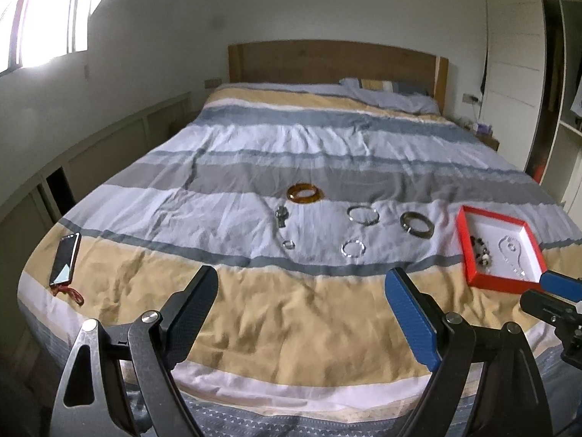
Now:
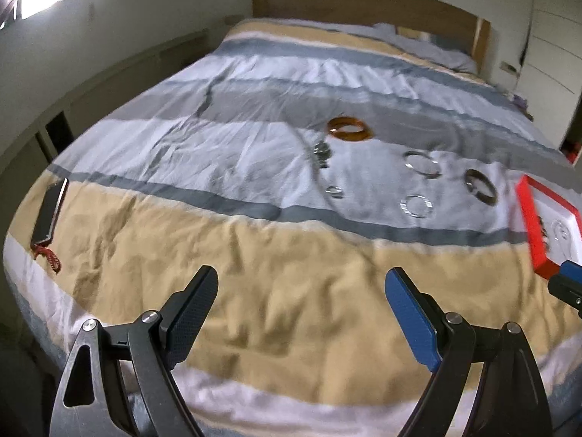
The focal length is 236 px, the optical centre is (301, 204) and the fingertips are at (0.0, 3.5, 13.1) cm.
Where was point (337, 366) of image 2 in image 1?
[287, 358]
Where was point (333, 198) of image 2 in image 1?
[287, 249]
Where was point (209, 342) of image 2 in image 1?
[203, 345]
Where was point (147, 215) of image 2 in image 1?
[155, 265]
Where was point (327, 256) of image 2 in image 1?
[280, 287]
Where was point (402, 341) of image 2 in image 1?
[333, 340]
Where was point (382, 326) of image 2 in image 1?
[318, 331]
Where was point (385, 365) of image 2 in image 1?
[320, 357]
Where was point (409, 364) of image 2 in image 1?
[339, 356]
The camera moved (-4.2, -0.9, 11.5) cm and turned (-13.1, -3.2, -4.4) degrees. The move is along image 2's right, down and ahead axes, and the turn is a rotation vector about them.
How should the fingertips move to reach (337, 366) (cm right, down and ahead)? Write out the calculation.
Same point in image 1: (287, 358)
Lens distortion: noticeable, but triangulation still works here
Corrected for the turn = (287, 358) rotated by (13.1, 3.2, 4.4) degrees = (292, 289)
Parallax in y = 289 − 366 = -77 px
Pixels from centre = 289 − 204 = 85 px
Depth = (focal length × move down − pixels from centre × move ahead) / parallax = (236 × (-0.9) − 85 × 11.5) / (-77) = (-212.4 − 977.5) / (-77) = -1189.9 / (-77) = 15.5 cm
Right of the camera ≈ 2.9 cm
Down from the camera ≈ 13.0 cm
From the fingertips = (right, down, depth) − fingertips = (2.9, 13.0, 15.5) − (0.0, 3.5, 13.1) = (2.9, 9.5, 2.4) cm
Would closing now pinch that exact spot? no
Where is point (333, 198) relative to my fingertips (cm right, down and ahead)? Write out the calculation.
Same point in image 1: (287, 249)
Lens distortion: small
Corrected for the turn = (287, 249) rotated by (13.1, 3.2, 4.4) degrees = (299, 194)
Parallax in x = 299 − 333 = -34 px
Pixels from centre = 299 − 301 = -2 px
Depth = (focal length × move right − pixels from centre × move ahead) / parallax = (236 × (-4.2) − (-2) × 11.5) / (-34) = (-991.2 − (-23)) / (-34) = -968.2 / (-34) = 28.5 cm
Right of the camera = (x − centre x) × depth / focal length = (333 − 301) × 28.5 / 236 = 3.9 cm
Down from the camera = (y − centre y) × depth / focal length = (198 − 204) × 28.5 / 236 = -0.7 cm
From the fingertips = (right, down, depth) − fingertips = (3.9, -0.7, 28.5) − (0.0, 3.5, 13.1) = (3.9, -4.2, 15.4) cm
Would closing now pinch that exact spot? no
